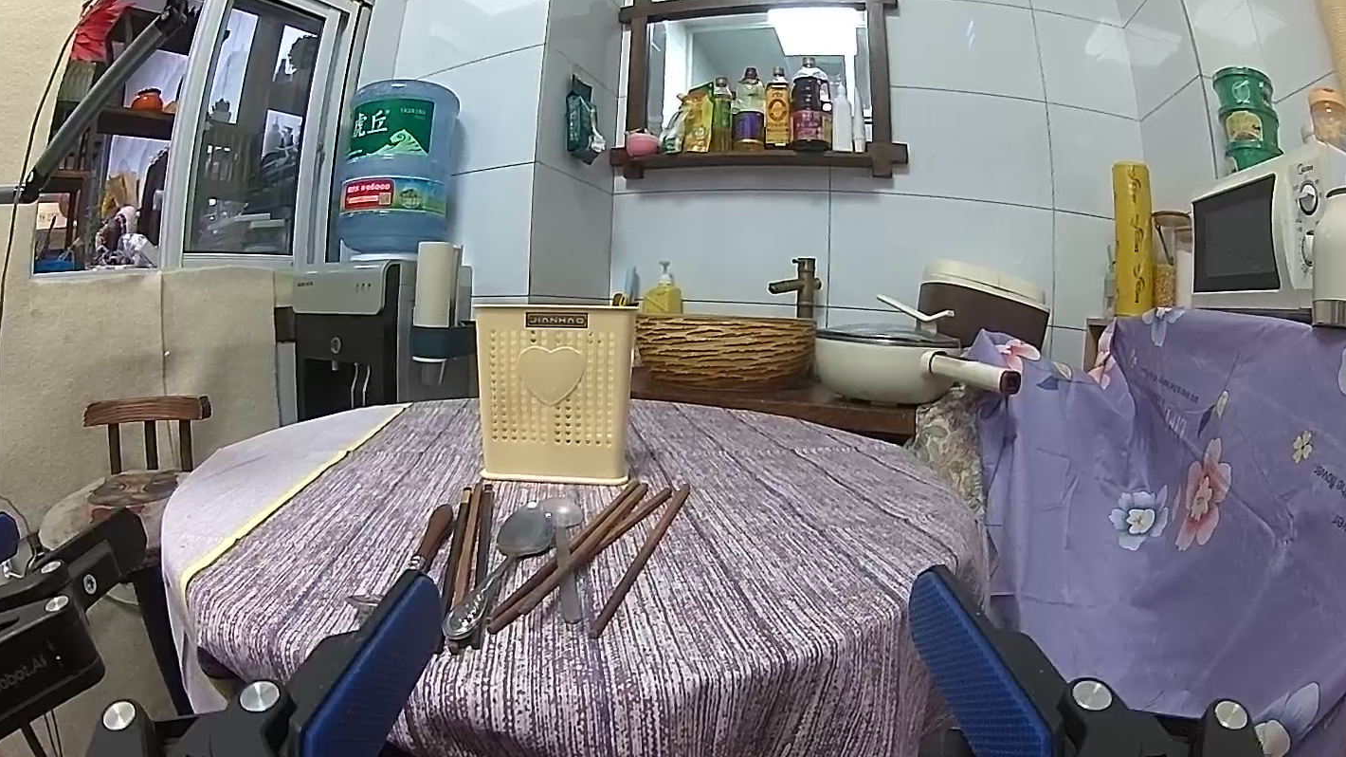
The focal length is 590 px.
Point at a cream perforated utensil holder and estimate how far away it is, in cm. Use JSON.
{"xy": [554, 394], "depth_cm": 48.8}
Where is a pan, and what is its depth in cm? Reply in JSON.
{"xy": [882, 363], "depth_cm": 93.7}
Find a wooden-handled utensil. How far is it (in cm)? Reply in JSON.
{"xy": [433, 534], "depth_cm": 35.1}
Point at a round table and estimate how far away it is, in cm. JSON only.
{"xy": [768, 648], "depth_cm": 25.2}
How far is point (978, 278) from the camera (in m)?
1.08
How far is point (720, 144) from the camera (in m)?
1.35
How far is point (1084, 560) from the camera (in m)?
0.73
